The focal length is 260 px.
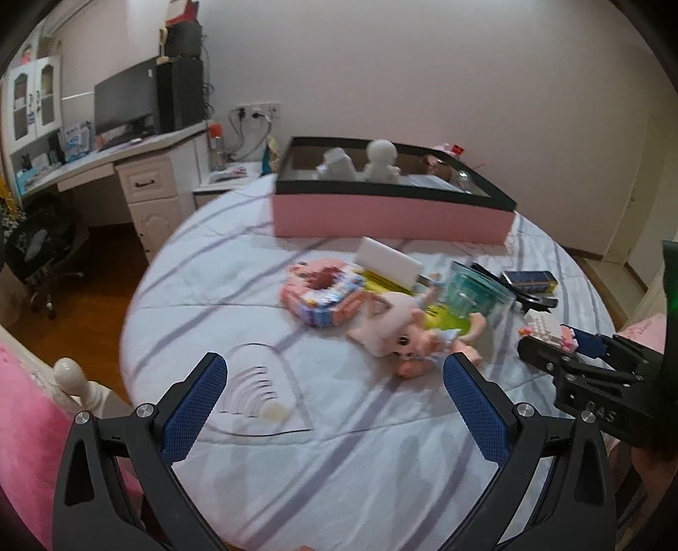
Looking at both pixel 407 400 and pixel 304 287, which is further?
pixel 304 287

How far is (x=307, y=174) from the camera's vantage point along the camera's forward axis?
0.395 meters

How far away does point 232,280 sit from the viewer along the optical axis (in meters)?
0.199

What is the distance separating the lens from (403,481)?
3.75 inches

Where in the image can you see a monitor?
(127, 106)

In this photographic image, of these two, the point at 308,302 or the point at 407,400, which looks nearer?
the point at 407,400

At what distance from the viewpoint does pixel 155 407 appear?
2.51 inches

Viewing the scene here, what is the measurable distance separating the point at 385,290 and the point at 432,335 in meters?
0.066

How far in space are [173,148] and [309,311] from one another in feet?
3.458

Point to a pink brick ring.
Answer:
[322,293]

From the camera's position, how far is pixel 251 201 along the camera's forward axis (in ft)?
1.017

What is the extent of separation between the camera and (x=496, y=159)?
1.312m

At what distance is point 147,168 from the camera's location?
79.7 centimetres

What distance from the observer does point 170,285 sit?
0.620 feet

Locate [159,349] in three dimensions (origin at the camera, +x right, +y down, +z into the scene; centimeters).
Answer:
(-11.6, 4.7, 14.3)

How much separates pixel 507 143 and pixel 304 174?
160.2 cm

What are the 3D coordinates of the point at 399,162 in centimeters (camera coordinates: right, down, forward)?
(12.0, -20.9, 42.5)

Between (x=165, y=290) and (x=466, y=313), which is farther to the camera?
(x=165, y=290)

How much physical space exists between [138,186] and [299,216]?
1.053 metres
